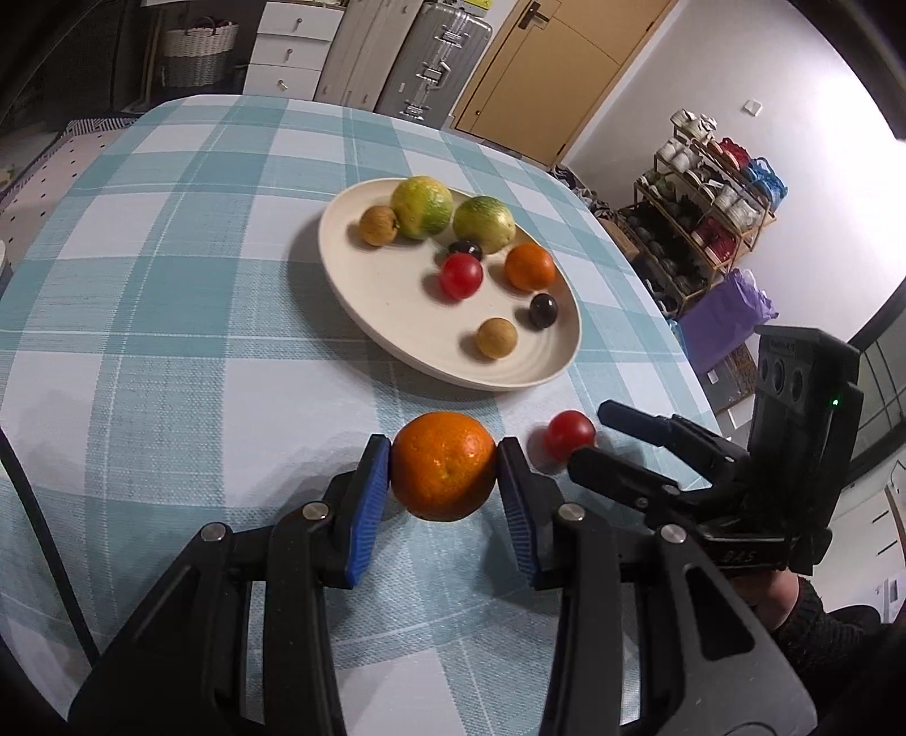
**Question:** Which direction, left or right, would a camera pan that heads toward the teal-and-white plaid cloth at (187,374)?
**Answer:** left

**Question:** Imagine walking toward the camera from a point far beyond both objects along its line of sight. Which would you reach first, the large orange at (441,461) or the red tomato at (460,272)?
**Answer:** the red tomato

